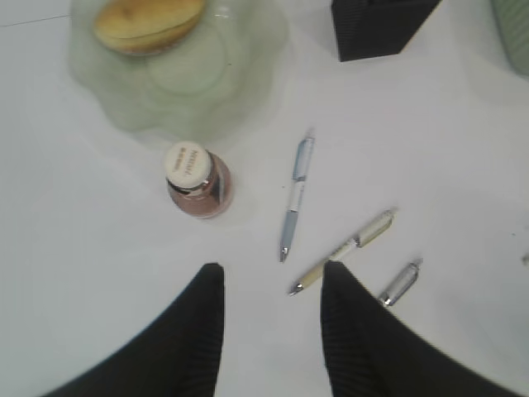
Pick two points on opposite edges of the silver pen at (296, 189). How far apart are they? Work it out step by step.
Physical size: about 14.7 cm
Edges: (281, 261), (309, 129)
Size in the image = sqrt((309 - 281)^2 + (261 - 129)^2) = 135 px
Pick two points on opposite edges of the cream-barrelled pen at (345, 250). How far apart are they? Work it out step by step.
Physical size: about 14.0 cm
Edges: (289, 294), (393, 214)
Size in the image = sqrt((393 - 289)^2 + (294 - 214)^2) = 131 px
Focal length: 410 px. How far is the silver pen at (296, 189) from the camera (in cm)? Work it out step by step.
Distance = focal length * physical size / size in the image = 410 * 14.7 / 135 = 44.6 cm
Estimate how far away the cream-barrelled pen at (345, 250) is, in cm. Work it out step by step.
Distance = focal length * physical size / size in the image = 410 * 14.0 / 131 = 43.8 cm
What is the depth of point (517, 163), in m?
0.455
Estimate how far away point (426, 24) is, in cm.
47.4
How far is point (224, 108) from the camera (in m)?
0.448
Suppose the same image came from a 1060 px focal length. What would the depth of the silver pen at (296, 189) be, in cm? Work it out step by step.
Distance = focal length * physical size / size in the image = 1060 * 14.7 / 135 = 115.4 cm
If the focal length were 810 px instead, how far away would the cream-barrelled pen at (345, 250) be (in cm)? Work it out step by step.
Distance = focal length * physical size / size in the image = 810 * 14.0 / 131 = 86.6 cm
